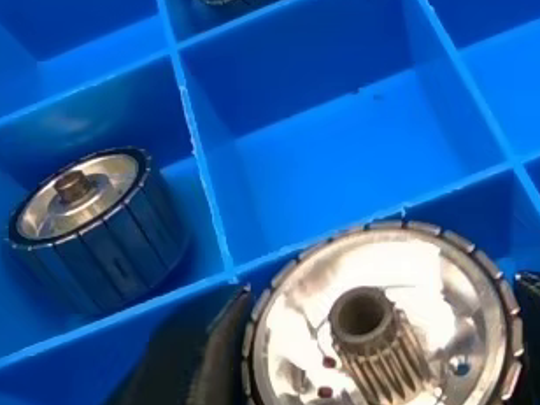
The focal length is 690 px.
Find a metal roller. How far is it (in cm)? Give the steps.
Location: (384, 369)
Endpoints: (247, 396), (523, 354)
Size in pixels = sqrt((523 - 247)^2 + (396 - 354)^2) = 279 px
Real size: about 3.8 cm
Depth = focal length * real size / size in pixels = 690 * 3.8 / 279 = 9.4 cm
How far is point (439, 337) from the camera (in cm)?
9.5
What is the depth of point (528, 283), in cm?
9.4
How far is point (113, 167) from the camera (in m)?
0.15
